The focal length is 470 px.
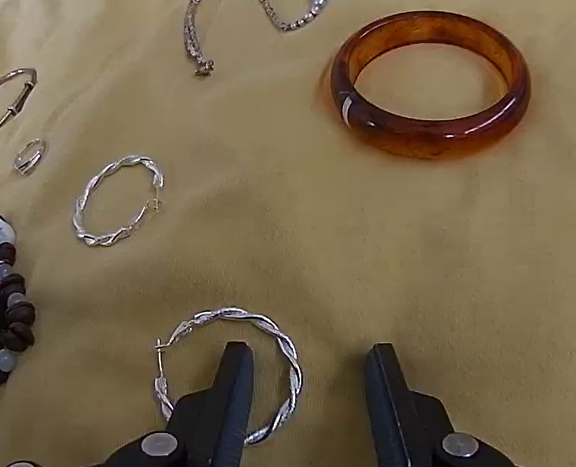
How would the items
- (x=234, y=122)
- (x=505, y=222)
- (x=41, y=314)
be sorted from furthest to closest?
(x=234, y=122), (x=41, y=314), (x=505, y=222)

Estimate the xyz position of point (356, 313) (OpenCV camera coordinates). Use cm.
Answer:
(1.7, 2.0, 11.7)

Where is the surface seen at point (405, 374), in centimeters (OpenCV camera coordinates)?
(2.8, 3.4, 10.5)

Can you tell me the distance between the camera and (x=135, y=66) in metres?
0.205

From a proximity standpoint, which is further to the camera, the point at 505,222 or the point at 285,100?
the point at 285,100

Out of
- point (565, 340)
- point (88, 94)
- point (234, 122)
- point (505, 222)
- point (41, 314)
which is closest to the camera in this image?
point (565, 340)

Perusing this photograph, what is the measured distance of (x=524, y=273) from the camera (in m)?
0.111

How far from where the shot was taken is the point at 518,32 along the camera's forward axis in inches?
6.41

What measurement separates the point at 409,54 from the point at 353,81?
0.094 ft

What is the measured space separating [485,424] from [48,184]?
181 millimetres

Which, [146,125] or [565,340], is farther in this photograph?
[146,125]

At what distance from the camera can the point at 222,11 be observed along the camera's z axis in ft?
0.699

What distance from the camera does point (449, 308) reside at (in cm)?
11.1

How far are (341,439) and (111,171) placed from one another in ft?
0.419

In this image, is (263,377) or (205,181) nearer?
(263,377)

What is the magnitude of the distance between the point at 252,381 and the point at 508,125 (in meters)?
0.111

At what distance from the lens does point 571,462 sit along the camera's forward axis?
8.2 cm

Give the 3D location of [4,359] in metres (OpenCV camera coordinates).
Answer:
(-0.094, 0.041, 0.130)

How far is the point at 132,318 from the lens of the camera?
13.2cm

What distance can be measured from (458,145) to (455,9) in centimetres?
8.5

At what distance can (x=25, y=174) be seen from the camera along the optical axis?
18.8cm

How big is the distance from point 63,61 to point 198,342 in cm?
20.1

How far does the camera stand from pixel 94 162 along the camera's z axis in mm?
176
